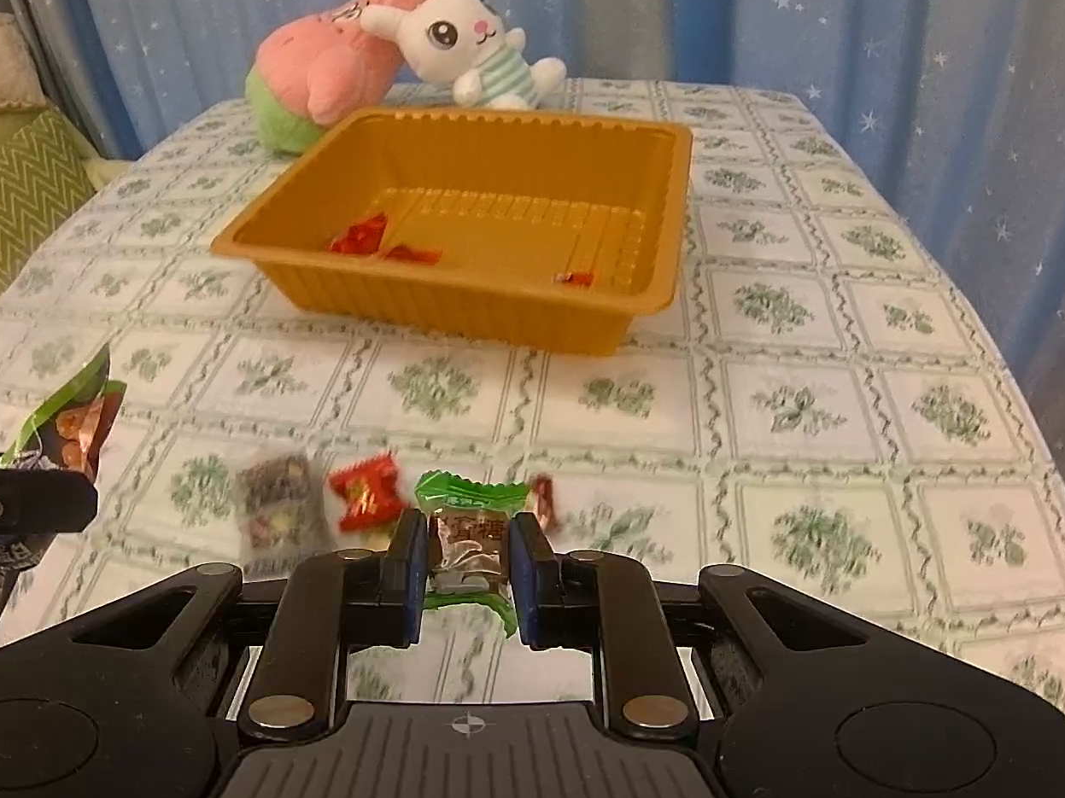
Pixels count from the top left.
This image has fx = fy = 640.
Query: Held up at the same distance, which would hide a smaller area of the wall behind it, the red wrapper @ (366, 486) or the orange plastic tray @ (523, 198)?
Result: The red wrapper.
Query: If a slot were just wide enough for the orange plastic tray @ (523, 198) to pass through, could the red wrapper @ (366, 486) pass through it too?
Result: Yes.
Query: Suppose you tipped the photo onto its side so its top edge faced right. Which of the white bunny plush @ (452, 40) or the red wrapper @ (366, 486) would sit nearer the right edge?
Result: The white bunny plush.
